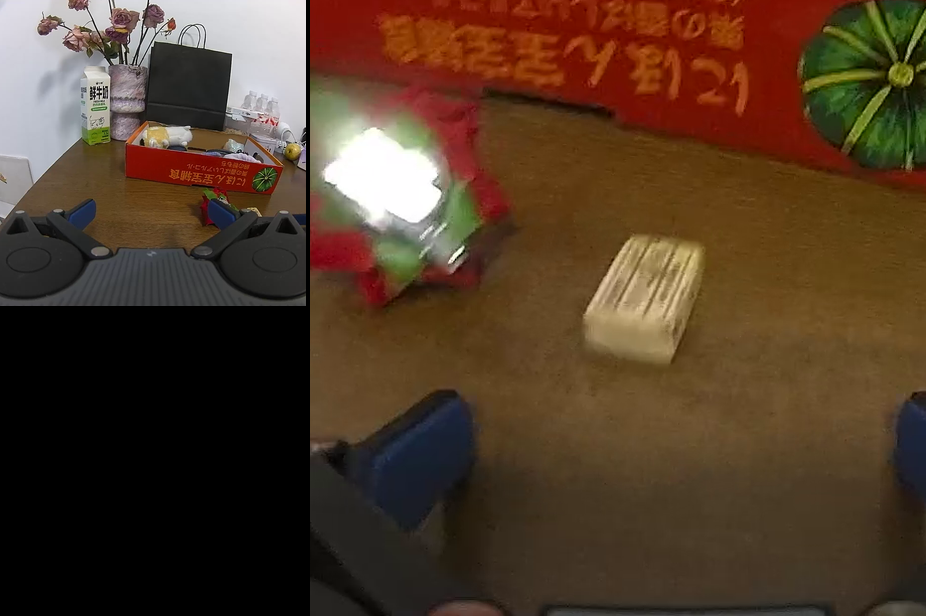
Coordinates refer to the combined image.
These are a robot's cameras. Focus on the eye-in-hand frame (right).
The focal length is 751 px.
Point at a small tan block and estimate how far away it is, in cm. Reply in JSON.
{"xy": [644, 311], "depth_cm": 17.7}
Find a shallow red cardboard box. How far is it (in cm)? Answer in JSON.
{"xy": [647, 64], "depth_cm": 24.6}
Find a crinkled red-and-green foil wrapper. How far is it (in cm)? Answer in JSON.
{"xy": [395, 195], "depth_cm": 18.3}
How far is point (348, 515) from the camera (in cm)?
7.1
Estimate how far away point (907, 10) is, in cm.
20.1
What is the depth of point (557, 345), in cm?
18.4
